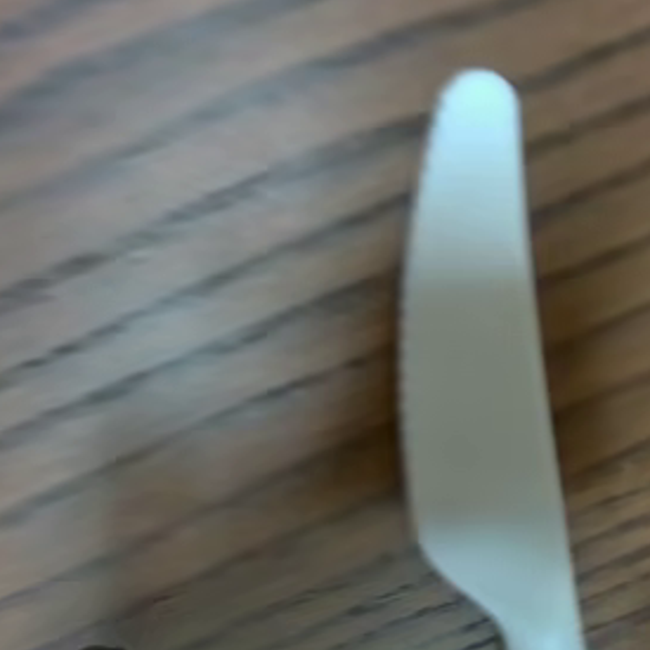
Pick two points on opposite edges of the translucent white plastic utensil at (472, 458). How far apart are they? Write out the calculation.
Actual span: about 2.3 cm
Edge pixels: (407, 468), (554, 447)
Span in pixels = sqrt((554 - 407)^2 + (468 - 447)^2) = 148 px
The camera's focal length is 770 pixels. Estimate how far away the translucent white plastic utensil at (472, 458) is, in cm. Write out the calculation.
Distance = focal length * actual span / span in pixels = 770 * 2.3 / 148 = 12.0 cm
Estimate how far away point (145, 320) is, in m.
0.112
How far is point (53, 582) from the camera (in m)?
0.117
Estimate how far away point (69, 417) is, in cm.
11.3
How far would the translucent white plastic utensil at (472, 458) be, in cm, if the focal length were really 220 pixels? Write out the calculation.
Distance = focal length * actual span / span in pixels = 220 * 2.3 / 148 = 3.4 cm
